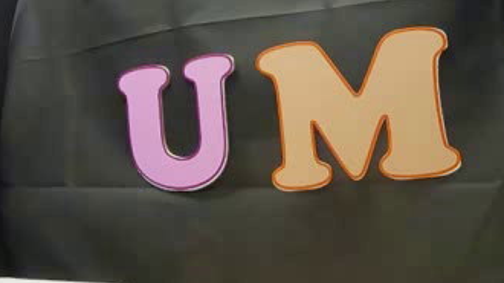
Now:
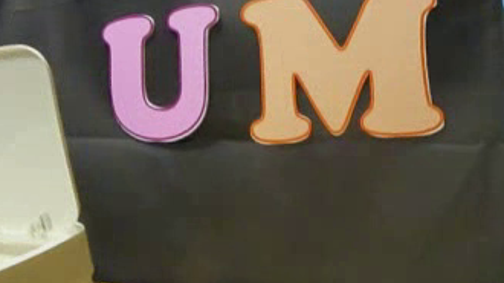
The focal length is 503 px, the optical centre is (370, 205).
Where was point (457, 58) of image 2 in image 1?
[470, 99]
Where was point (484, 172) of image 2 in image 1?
[503, 207]
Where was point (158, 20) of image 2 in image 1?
[173, 70]
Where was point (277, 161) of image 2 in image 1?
[300, 206]
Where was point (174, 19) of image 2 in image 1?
[190, 69]
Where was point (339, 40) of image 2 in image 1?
[354, 86]
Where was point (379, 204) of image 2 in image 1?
[403, 243]
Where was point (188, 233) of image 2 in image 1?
[217, 277]
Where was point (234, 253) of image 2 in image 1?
out of view
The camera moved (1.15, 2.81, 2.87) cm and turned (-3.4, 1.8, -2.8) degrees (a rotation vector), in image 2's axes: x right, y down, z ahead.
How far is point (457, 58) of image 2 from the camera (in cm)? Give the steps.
Match in image 1: (470, 99)
Lens distortion: too large to triangulate
Estimated depth ≈ 80.5 cm
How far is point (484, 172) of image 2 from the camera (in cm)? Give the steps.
Match in image 1: (503, 207)
Lens distortion: too large to triangulate
Estimated depth ≈ 80.7 cm
